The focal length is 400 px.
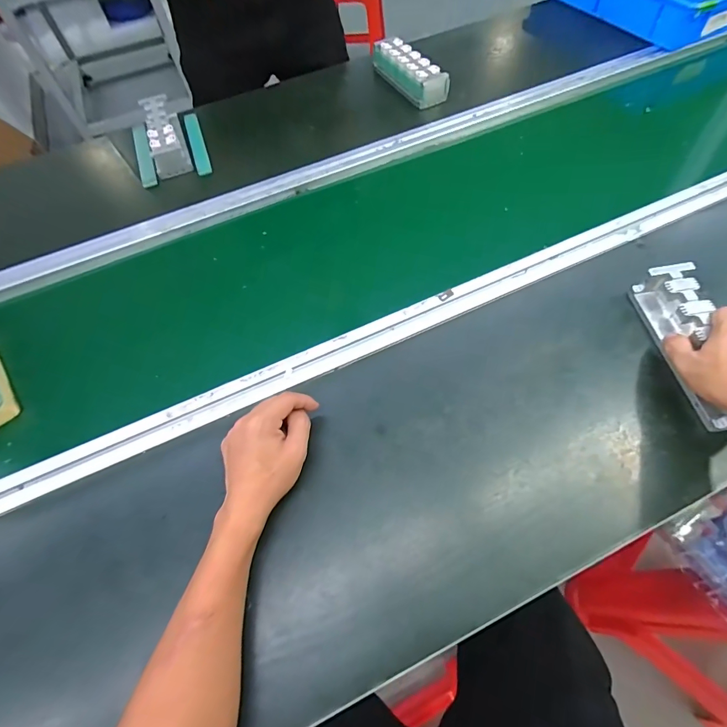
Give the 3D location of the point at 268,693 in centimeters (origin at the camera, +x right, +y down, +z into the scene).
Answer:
(-8.2, 28.4, 34.2)

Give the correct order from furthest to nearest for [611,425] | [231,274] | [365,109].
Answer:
1. [365,109]
2. [231,274]
3. [611,425]

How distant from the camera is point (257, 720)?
33.2cm

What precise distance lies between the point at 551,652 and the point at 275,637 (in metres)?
0.308

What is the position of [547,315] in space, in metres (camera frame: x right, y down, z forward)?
(0.233, -0.061, 0.502)

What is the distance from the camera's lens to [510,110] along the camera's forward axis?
2.459 feet

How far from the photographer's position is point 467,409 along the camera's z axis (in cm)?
44.5

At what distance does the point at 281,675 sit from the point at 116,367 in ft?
1.559

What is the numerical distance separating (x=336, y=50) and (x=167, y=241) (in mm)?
656

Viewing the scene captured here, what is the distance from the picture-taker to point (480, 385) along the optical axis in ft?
1.500

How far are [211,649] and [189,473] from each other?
0.185 meters

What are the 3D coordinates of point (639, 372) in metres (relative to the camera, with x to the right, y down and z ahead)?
(0.320, 0.010, 0.459)

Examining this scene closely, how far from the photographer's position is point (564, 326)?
494mm

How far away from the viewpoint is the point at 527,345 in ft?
1.567

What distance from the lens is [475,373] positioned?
0.465 m

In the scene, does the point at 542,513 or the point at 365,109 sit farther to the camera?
the point at 365,109

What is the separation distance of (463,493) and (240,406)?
26.9 cm

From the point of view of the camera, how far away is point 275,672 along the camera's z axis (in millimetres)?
349

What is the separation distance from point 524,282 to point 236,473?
0.426m

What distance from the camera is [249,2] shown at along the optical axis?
0.773m

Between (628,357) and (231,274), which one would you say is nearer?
(628,357)

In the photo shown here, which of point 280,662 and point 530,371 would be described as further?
point 530,371

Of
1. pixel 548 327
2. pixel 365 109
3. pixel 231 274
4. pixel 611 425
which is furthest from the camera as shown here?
pixel 365 109
